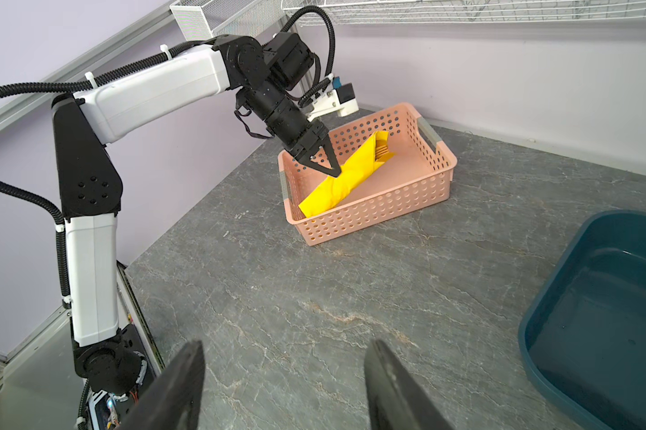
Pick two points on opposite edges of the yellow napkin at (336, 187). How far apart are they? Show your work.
True span ≈ 19.8 cm
Endpoints: (305, 216), (387, 141)
Span in the image = √((387 - 305)² + (216 - 141)²) = 111 px
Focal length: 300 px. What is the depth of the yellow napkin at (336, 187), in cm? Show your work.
Depth = focal length · true span / span in the image = 300 · 19.8 / 111 = 53.5 cm
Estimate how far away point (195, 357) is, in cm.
8.5
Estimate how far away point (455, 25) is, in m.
0.552
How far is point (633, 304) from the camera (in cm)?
35.8
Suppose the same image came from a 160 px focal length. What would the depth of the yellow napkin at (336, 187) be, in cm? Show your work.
Depth = focal length · true span / span in the image = 160 · 19.8 / 111 = 28.5 cm
